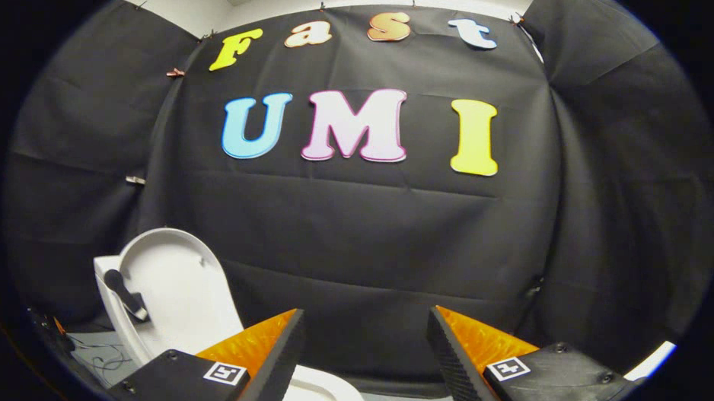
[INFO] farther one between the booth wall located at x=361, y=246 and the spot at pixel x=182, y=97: spot at pixel x=182, y=97
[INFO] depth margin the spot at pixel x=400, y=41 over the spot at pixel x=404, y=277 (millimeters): 191
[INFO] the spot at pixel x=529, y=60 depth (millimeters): 793
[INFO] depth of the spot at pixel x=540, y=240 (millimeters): 672
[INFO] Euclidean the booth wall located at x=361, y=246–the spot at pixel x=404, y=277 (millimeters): 175
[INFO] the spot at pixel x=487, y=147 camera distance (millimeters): 767
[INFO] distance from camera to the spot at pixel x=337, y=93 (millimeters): 900
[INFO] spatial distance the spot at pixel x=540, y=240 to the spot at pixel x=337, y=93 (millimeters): 970
